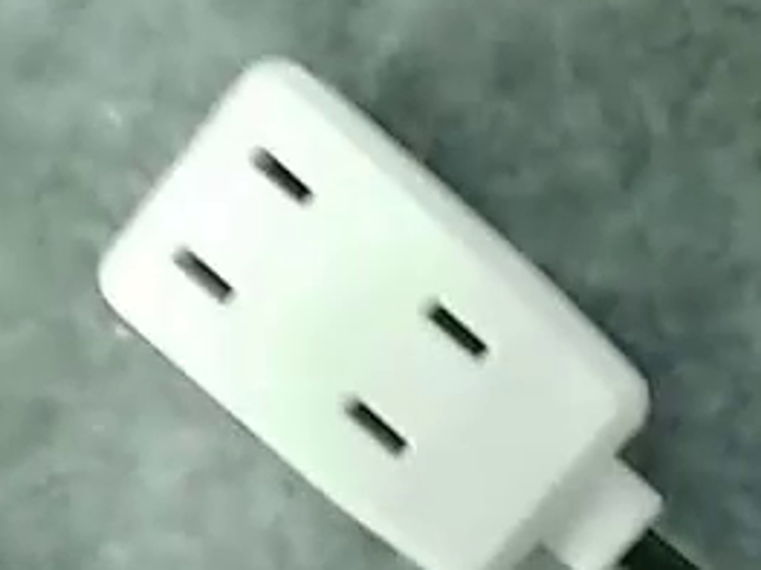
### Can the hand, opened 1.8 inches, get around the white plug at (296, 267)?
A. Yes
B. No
A

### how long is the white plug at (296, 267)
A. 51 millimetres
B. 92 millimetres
A

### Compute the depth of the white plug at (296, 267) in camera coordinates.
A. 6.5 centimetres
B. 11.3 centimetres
B

